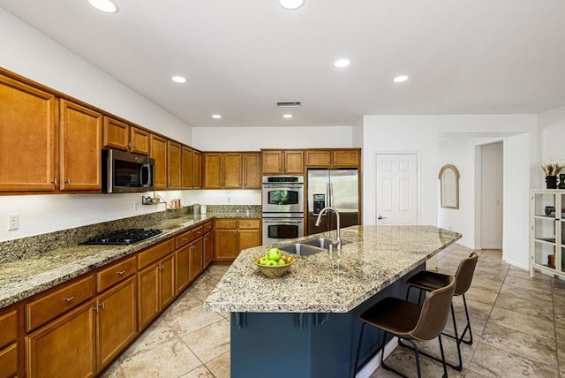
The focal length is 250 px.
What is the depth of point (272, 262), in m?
1.51
